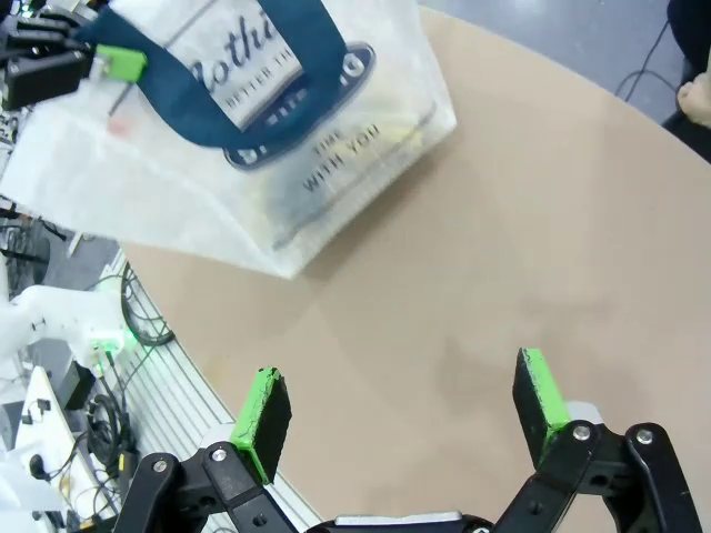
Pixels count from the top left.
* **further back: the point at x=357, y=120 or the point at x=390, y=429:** point at x=390, y=429
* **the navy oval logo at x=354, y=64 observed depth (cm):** 28.7
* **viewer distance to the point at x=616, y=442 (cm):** 8.4
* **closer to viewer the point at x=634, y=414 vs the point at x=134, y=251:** point at x=634, y=414
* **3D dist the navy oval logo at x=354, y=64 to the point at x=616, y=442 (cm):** 29.9
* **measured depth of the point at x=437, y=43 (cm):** 44.1
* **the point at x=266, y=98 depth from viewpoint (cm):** 27.4
